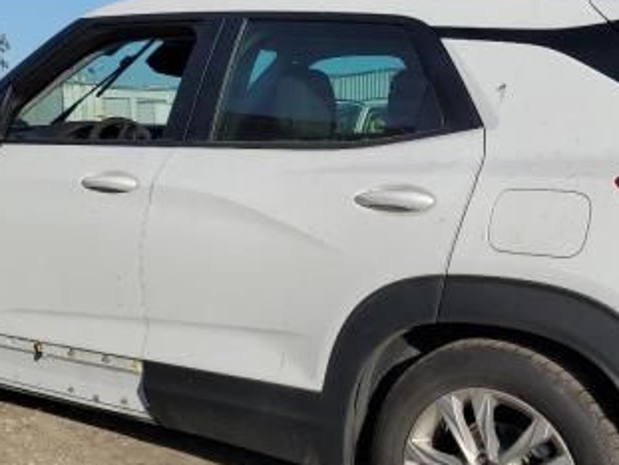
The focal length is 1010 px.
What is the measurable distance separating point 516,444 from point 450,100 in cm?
101

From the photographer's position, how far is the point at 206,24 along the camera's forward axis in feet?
11.8

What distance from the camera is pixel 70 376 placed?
379 centimetres

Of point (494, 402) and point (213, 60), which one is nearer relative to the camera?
point (494, 402)

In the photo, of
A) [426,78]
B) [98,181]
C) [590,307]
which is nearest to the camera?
[590,307]

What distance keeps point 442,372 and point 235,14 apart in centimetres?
148

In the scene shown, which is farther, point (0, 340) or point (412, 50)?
point (0, 340)

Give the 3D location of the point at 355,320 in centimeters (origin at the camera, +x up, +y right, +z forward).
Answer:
(-26, 14, 298)

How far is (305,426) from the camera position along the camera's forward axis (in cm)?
312

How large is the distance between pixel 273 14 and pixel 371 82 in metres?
0.48

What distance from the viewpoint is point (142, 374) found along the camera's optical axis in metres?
3.53

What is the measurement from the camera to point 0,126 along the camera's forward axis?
393cm

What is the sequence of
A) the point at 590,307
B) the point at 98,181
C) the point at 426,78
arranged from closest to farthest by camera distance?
the point at 590,307 → the point at 426,78 → the point at 98,181

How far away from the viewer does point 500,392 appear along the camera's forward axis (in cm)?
276

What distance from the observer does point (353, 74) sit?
10.8 ft

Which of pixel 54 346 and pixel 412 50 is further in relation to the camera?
pixel 54 346

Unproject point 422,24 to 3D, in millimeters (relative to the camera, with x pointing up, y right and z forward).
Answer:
(634, 348, 3094)

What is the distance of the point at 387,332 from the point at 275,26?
1171 millimetres

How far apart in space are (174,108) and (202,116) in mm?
159

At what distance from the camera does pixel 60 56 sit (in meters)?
3.95

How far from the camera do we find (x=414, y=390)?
2912 mm

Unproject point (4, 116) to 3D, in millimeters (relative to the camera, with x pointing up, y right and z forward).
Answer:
(440, -1155, 3945)

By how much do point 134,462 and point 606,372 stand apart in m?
2.27
